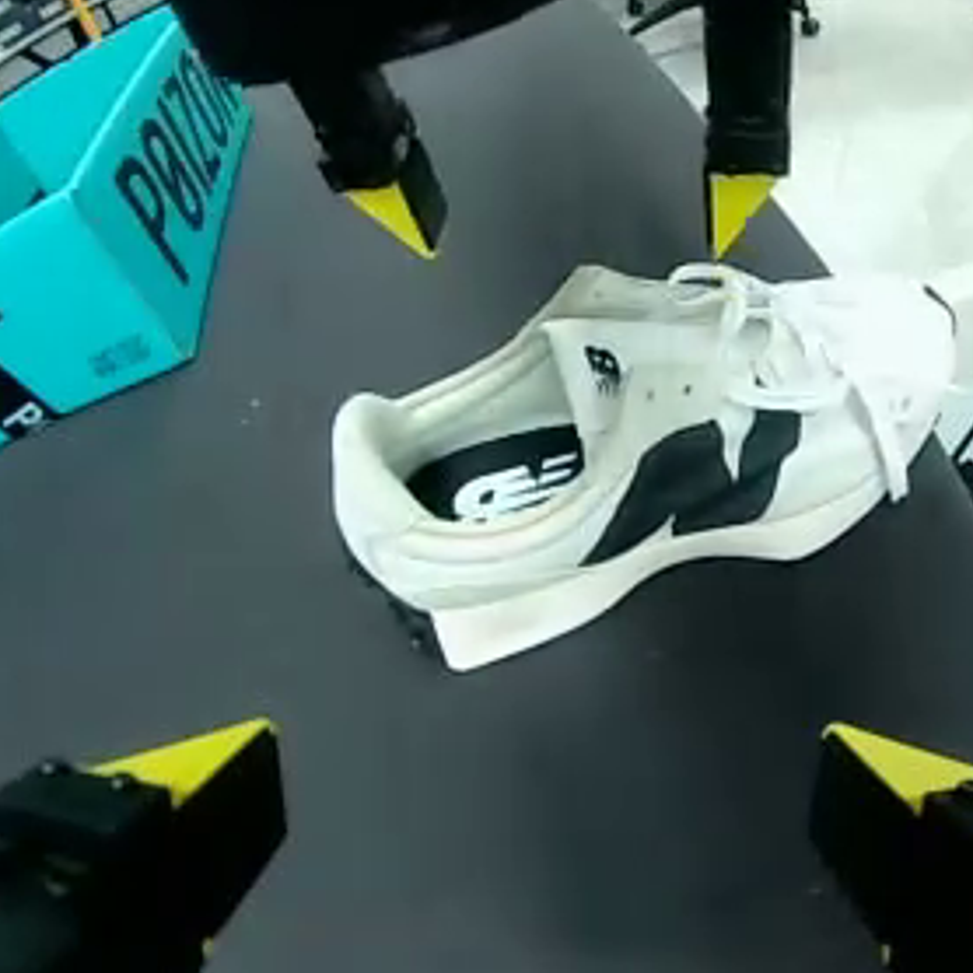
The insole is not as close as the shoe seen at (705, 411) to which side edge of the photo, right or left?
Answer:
right
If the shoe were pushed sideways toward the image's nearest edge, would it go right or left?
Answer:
right
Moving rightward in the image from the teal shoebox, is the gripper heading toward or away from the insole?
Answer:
toward
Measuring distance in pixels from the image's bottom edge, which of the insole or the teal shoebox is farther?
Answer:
the teal shoebox
